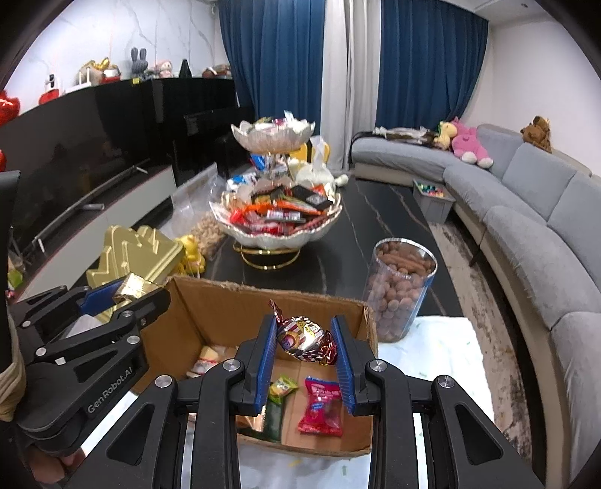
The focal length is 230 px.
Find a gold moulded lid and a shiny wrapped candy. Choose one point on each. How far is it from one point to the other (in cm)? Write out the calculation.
Gold moulded lid: pixel (131, 252), depth ≈ 29.0 cm
Shiny wrapped candy: pixel (303, 336), depth ≈ 11.0 cm
Gap across the image ≈ 27.6 cm
Depth gap = 29.0 − 11.0 = 18.0 cm
Straight-line distance = √(gap across the image² + depth gap²) = √(27.6² + 18.0²) = 33.0 cm
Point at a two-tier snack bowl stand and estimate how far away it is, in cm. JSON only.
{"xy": [275, 226], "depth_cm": 44.5}
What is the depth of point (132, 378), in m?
0.069
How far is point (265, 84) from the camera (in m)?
1.926
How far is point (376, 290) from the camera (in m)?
0.318
